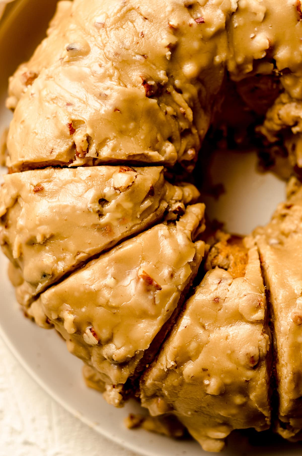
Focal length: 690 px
Input: Roughly how long would you say the cake crumb at pixel <156, 424> is?
Output: Around 1.2 inches
Input: closest to cam between the triangular cake slice at pixel <217, 354> and the cake crumb at pixel <156, 424>?
Output: The triangular cake slice
